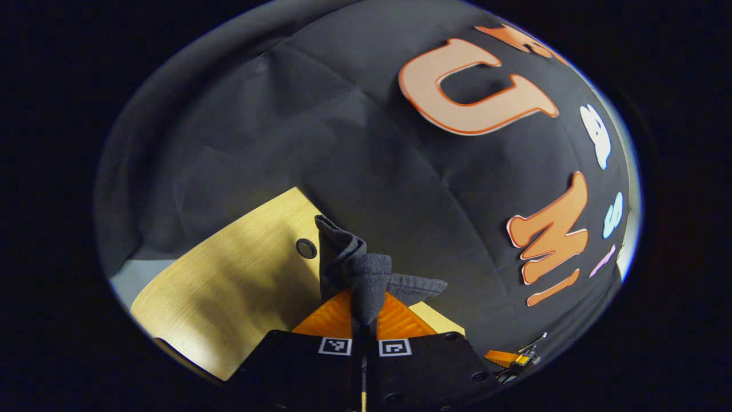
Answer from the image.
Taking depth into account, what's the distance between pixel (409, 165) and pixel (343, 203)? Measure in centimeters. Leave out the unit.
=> 24.4
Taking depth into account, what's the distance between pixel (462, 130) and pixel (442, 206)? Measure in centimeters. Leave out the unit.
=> 22.0
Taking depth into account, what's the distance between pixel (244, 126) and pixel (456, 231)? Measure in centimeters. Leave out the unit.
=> 70.0
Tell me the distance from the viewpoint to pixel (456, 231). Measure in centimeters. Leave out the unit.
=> 44.9
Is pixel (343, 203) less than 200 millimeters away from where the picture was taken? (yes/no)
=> no
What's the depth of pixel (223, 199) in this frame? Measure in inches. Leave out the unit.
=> 19.6
